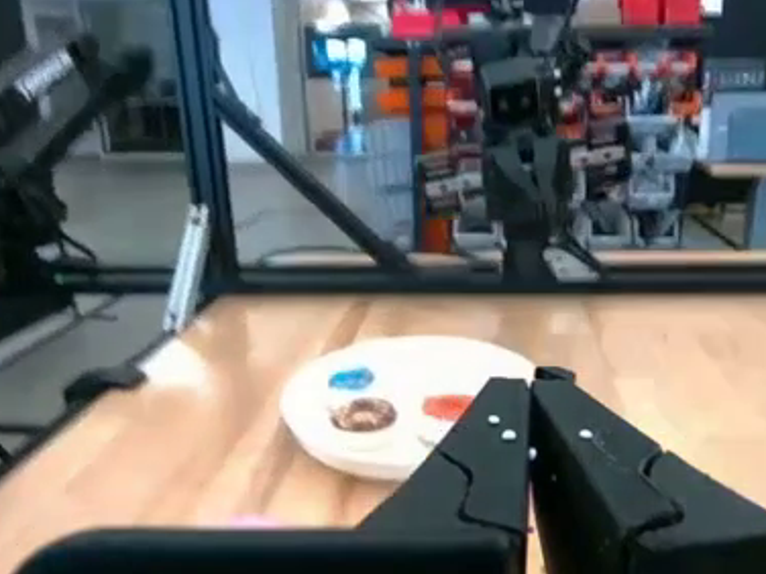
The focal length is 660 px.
the tiny blue donut at (351, 379) horizontal side vs hand ... left
